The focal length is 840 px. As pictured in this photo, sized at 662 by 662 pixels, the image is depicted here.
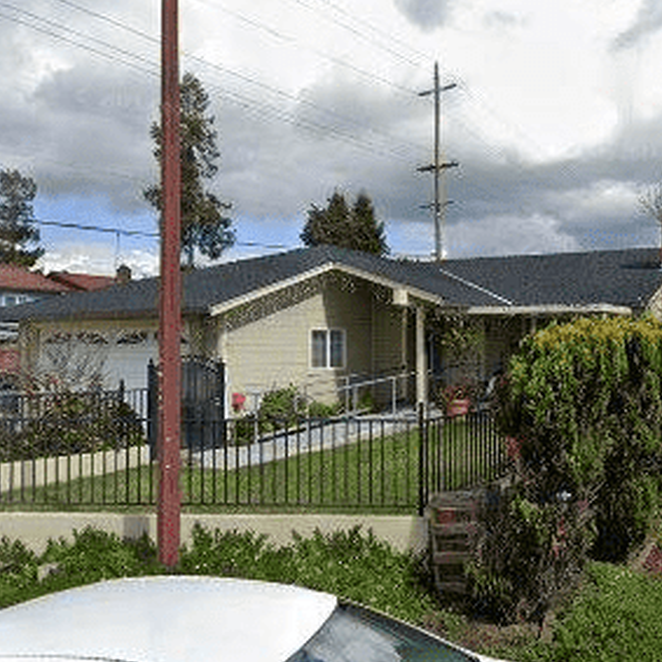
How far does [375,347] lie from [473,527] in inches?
564

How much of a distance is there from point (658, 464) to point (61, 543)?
5.66m

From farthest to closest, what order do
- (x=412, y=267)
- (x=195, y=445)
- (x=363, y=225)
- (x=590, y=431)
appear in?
(x=363, y=225) > (x=412, y=267) > (x=195, y=445) > (x=590, y=431)

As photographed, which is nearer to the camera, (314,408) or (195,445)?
(195,445)

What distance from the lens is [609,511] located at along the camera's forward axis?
23.0ft

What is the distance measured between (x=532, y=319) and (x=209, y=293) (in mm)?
7661

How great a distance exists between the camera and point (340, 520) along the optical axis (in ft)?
24.7

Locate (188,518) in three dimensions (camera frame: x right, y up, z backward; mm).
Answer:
(-1267, -1741, -8091)

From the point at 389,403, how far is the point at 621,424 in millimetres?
12817

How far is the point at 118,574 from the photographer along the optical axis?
763 centimetres

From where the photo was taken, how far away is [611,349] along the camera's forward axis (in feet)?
23.0

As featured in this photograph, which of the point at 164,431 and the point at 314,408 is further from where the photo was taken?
the point at 314,408

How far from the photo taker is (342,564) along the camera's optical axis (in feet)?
23.3

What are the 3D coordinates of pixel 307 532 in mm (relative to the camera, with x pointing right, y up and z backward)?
(-174, -1796, -7579)

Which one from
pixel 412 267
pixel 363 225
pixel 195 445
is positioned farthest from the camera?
pixel 363 225

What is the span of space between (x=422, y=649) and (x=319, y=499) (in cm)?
511

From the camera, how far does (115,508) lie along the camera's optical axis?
8569 mm

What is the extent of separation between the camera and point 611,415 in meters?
7.06

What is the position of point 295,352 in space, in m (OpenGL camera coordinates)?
(-0.68, -0.48, -18.85)

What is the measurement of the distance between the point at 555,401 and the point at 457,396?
10.7 m

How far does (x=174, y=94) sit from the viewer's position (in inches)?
283

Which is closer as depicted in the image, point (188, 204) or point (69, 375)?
point (69, 375)

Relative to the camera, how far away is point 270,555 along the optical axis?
7288 millimetres
